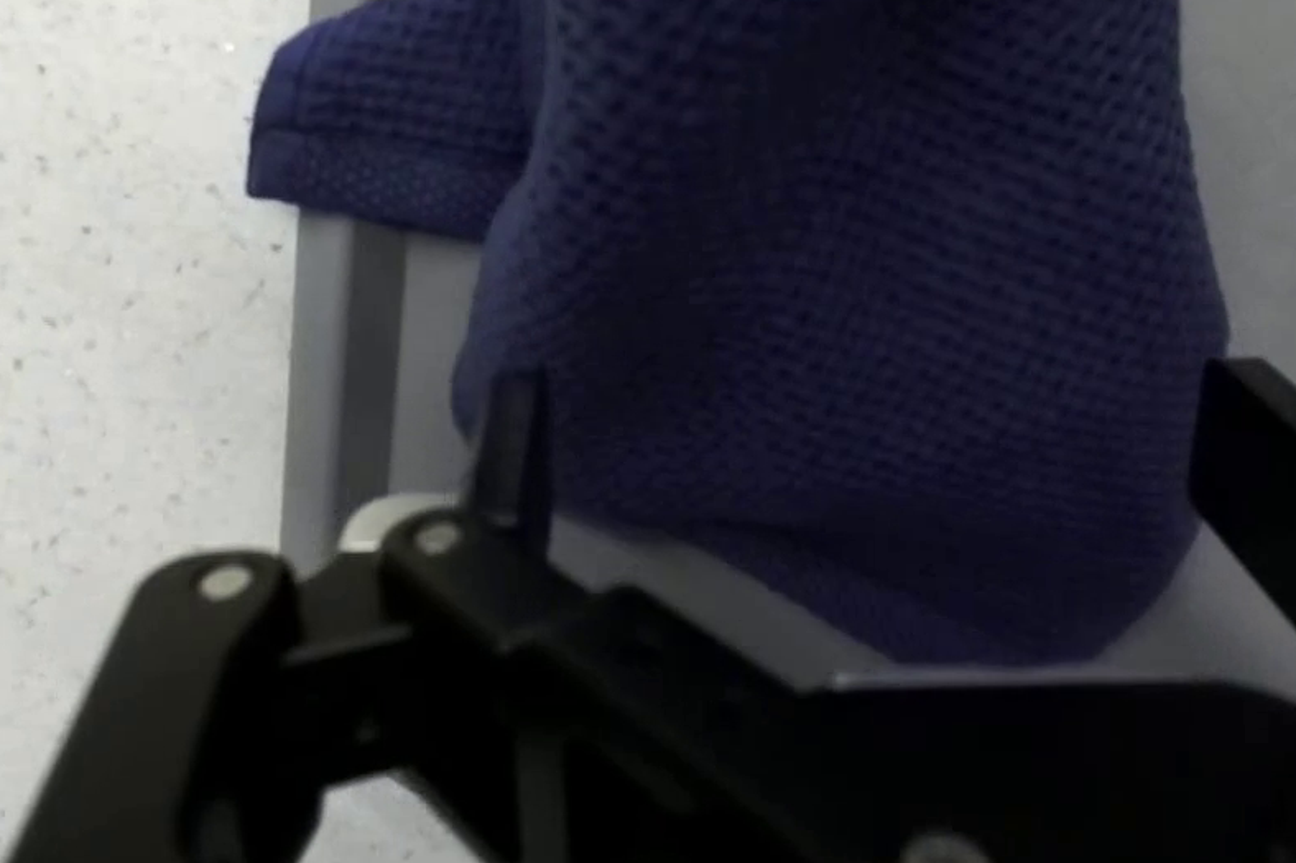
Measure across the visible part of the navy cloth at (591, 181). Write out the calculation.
True span ≈ 17.4 cm
Endpoints: (250, 181), (1193, 181)
Apparent span = 1193 - 250 = 943 px
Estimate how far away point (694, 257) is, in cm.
19.7
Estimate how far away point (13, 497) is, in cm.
29.2
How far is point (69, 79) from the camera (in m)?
0.267
